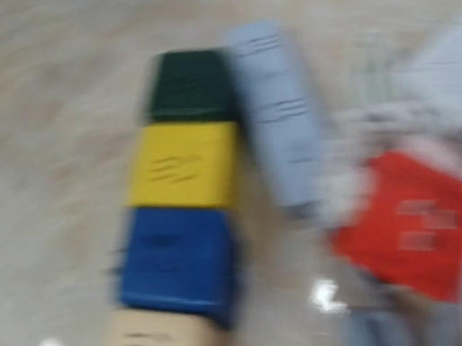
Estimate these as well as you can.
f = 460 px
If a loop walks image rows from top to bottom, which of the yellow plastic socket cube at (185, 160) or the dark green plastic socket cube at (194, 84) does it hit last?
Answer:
The yellow plastic socket cube.
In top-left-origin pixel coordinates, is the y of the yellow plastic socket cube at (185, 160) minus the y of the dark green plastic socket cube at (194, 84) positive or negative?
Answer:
Positive.
